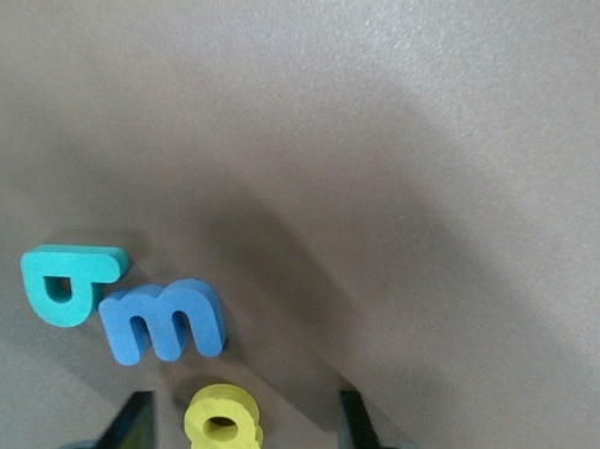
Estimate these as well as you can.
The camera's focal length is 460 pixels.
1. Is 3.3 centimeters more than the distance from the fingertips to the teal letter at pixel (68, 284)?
No
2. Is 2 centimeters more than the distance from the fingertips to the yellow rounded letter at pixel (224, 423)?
Yes
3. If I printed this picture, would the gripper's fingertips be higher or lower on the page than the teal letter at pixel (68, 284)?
Lower
